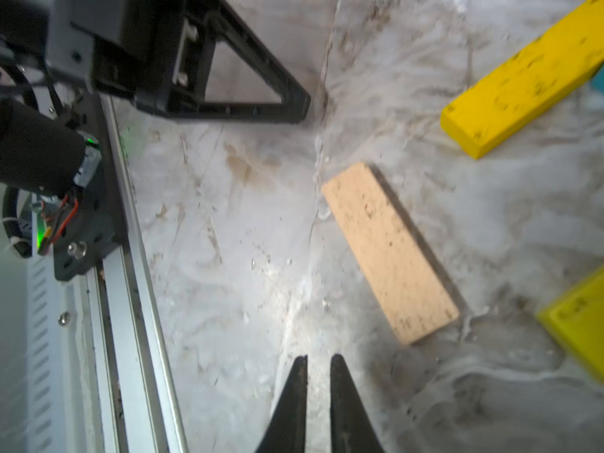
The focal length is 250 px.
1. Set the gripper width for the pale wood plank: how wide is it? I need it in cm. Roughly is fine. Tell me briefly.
Best guess: 3 cm.
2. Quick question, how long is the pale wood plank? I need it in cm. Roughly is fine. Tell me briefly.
About 9 cm, I think.
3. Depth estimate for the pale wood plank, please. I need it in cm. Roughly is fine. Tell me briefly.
13 cm from the camera.
